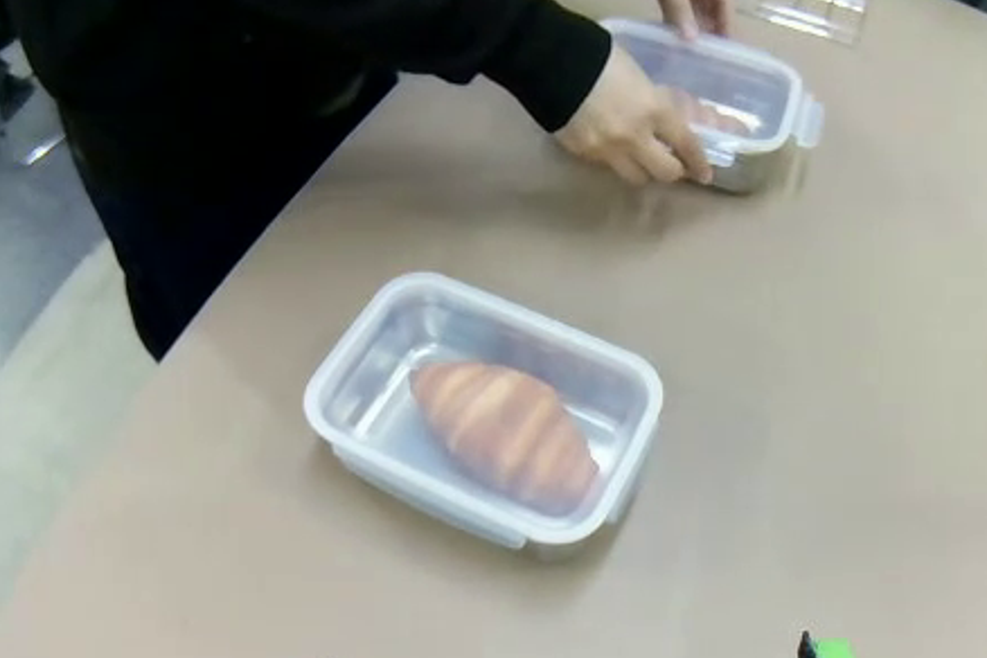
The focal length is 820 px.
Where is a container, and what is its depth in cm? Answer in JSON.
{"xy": [427, 318], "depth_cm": 53.5}
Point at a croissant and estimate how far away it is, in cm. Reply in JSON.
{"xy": [505, 427], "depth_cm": 47.0}
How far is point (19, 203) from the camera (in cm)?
187.6
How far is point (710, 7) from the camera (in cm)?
65.9
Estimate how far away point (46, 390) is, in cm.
158.1
